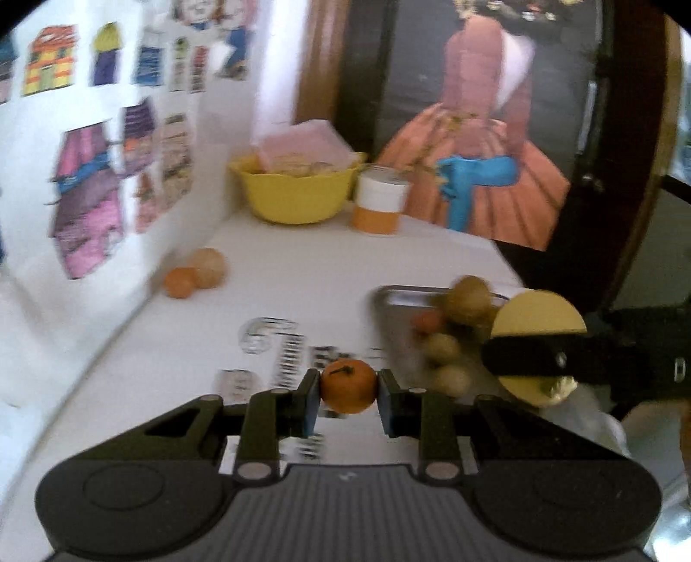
Figure out whether the metal tray near (388, 298) or the yellow bowl near (298, 194) is nearer the camera.
Of the yellow bowl near (298, 194) and the metal tray near (388, 298), the camera is closer to the metal tray.
Work out how far the metal tray near (388, 298) is from pixel (274, 111). [mm] A rough figure will do.
In the real scene, the metal tray near (388, 298) and pixel (274, 111) are separated by 448 mm, point to point.
Say which is nearer to the lens: pixel (274, 111) or the small orange tangerine near (348, 384).
Of pixel (274, 111) and the small orange tangerine near (348, 384), the one in front from the camera's view is the small orange tangerine near (348, 384).
Distance, the yellow bowl near (298, 194) to the small orange tangerine near (348, 384)? [mm] A rough figure will do.
The yellow bowl near (298, 194) and the small orange tangerine near (348, 384) are 357 mm apart.
Depth reading at pixel (388, 287)? [mm] A rough figure will do.
Pixel (388, 287) is at a depth of 364 mm.
Tell me the distance between the camera and pixel (325, 326). [mm] A rough figure will do.
Relative to the camera, pixel (325, 326) sits at a depth of 310 mm.
Camera-to-pixel (381, 99) range? [mm] A rough figure will do.
Relative to the camera, pixel (381, 99) sits at a depth of 688 mm.
